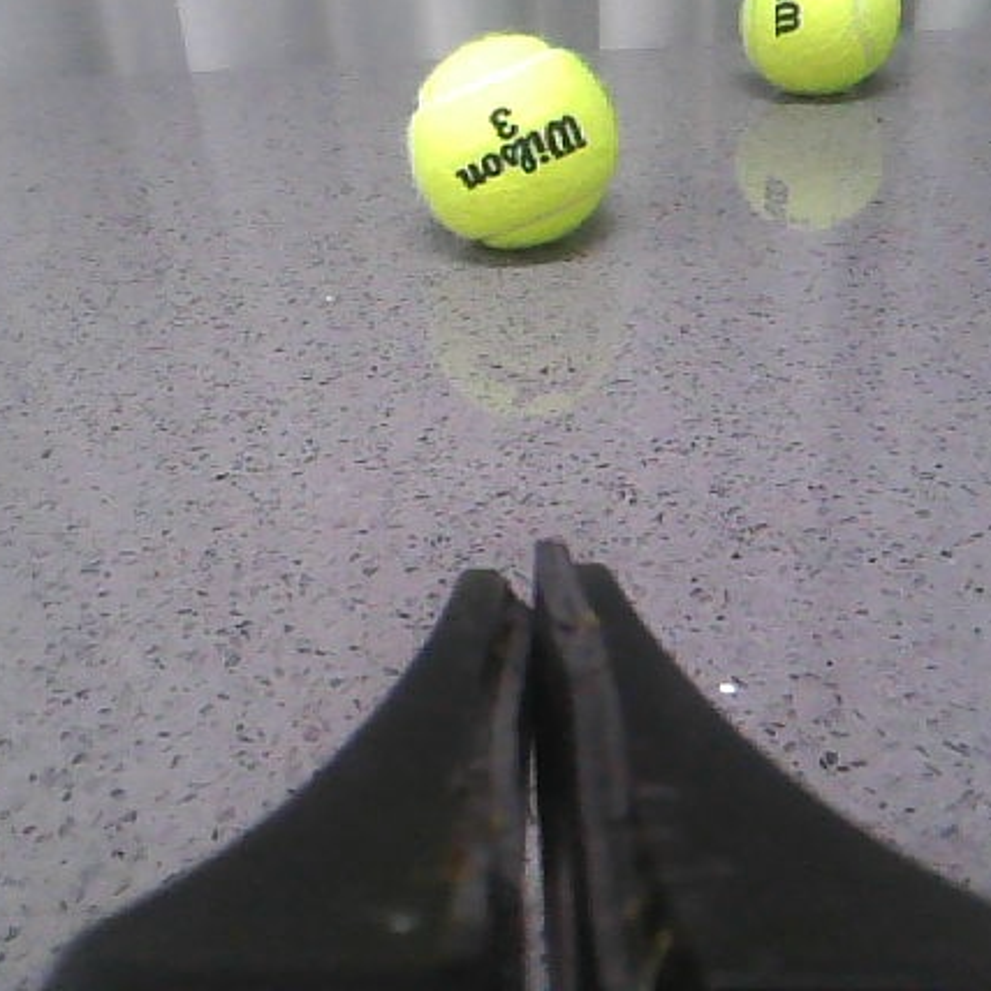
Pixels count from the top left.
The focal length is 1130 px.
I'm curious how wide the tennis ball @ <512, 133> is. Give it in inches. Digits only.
2.6
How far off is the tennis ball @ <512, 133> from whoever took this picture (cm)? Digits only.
34.3
